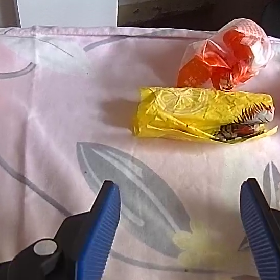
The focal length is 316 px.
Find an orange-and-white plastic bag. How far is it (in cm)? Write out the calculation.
Location: (228, 61)
Edge pixels: (208, 38), (237, 87)
Size in pixels = √((237 - 208)² + (87 - 38)²) = 57 px
Actual size ≈ 3.9 cm
Distance = focal length · actual size / size in pixels = 316 · 3.9 / 57 = 21.6 cm
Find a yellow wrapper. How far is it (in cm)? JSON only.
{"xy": [203, 115], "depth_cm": 19.9}
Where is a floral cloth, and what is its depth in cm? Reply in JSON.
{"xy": [21, 171], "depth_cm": 17.1}
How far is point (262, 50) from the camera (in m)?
0.213
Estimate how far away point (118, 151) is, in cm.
19.5
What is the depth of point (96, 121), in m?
0.208
